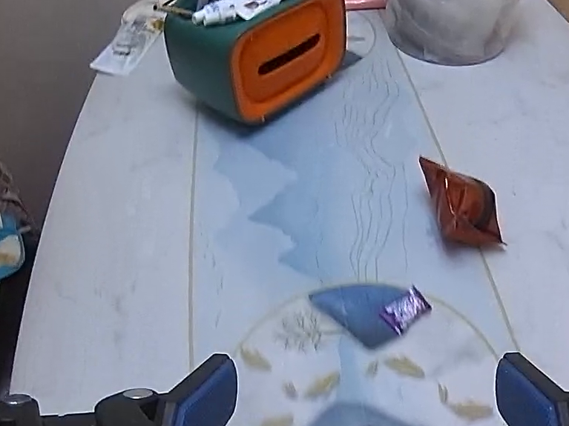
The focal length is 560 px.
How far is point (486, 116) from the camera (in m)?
0.70
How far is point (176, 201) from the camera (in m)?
0.60
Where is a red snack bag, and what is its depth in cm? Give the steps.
Pixel: (466, 204)
Endpoints: (434, 208), (492, 191)
Size in pixels = √((492 − 434)² + (208 − 191)²) = 60 px
True size ≈ 5.9 cm
Depth = focal length × true size ÷ size in pixels = 560 × 5.9 ÷ 60 = 55.1 cm
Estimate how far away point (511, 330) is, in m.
0.50
